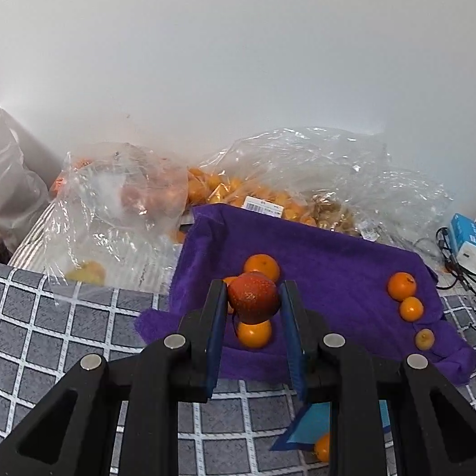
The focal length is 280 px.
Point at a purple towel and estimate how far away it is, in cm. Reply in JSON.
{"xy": [341, 274], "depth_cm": 36.4}
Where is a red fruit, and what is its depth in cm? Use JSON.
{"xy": [253, 298], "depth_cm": 11.7}
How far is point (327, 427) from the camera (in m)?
0.195
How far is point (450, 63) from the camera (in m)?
0.368
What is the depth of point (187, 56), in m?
0.369
